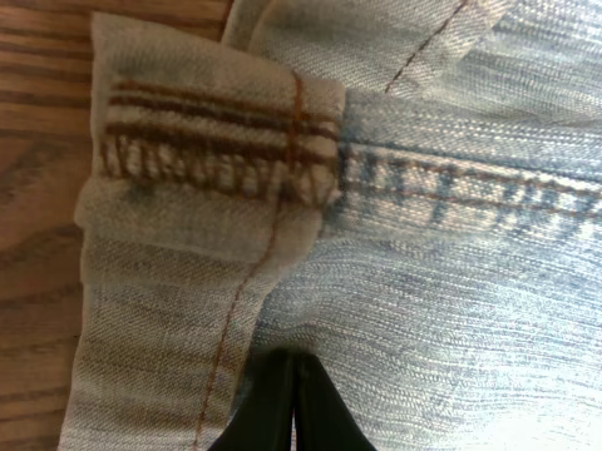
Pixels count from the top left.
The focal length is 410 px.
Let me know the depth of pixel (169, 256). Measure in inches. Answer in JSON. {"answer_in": 3.3}
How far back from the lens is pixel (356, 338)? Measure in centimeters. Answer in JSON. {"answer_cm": 10.1}
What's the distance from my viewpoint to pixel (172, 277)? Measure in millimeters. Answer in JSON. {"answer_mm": 87}
